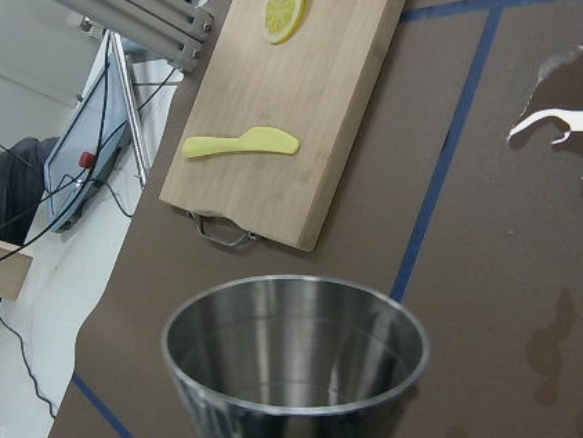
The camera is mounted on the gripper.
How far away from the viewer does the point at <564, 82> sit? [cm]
roughly 35.9 centimetres
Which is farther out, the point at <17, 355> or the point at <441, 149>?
the point at <17, 355>
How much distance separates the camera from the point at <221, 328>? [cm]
roughly 19.0 centimetres
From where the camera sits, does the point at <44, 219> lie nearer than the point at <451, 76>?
no
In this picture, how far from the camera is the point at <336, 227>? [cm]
roughly 45.6 centimetres
